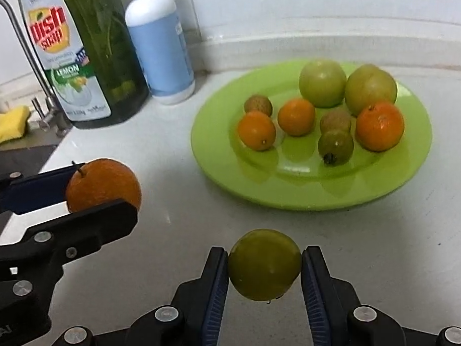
Would you say the round green fruit at (265, 263) is narrower than 1 cm? Write 1 for yes and 0 for no. -> 0
To put the white pump bottle at (159, 47) where the round green fruit at (265, 263) is, should it go right or left in the photo? -> Right
In terms of distance from the camera, is the round green fruit at (265, 263) closer or farther than the green dish soap bottle at (78, 47)? -> Closer
To put the green plate at (401, 178) where the round green fruit at (265, 263) is, should it go right or left in the photo? -> Left
For the white pump bottle at (159, 47), the stationary target, which direction must the green dish soap bottle at (78, 47) be moved horizontally in the image? -> Right
